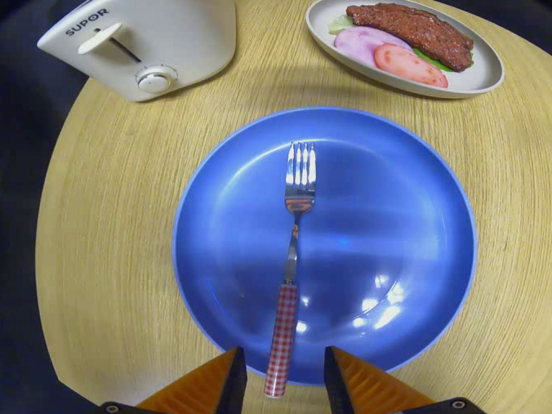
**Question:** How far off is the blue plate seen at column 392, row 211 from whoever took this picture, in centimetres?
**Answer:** 18.0

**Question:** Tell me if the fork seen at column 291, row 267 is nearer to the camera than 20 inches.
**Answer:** Yes

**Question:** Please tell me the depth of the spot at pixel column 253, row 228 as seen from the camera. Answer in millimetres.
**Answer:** 197

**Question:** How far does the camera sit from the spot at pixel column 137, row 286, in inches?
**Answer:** 8.7

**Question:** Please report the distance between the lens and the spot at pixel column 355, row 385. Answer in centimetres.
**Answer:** 8.3

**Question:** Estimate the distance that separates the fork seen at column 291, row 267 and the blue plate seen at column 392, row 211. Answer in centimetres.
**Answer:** 8.7

